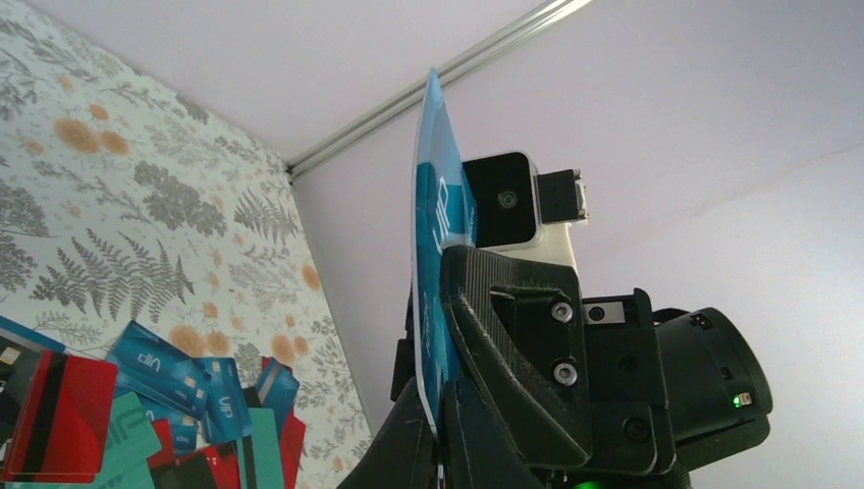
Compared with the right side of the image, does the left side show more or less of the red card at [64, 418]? More.
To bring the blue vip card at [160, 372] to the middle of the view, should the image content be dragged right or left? Right.
